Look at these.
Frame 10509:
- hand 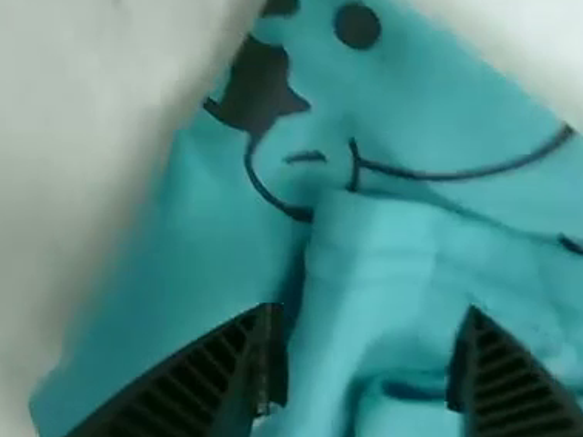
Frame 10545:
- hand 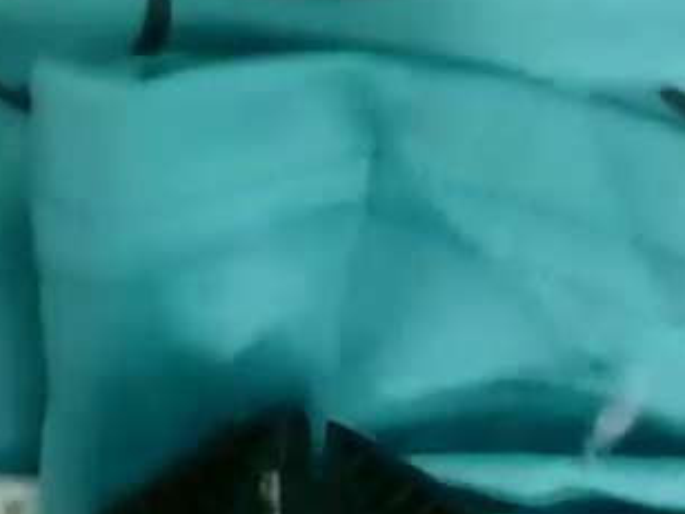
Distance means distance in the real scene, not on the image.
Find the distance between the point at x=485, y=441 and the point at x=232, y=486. 4.0 centimeters
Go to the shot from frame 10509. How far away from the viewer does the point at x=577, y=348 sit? 17.7 centimeters
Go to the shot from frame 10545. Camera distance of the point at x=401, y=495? 11.2 centimeters
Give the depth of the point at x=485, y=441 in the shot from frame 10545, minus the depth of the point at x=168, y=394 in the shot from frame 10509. 3.3 centimeters
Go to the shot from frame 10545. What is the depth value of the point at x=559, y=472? 13.8 centimeters
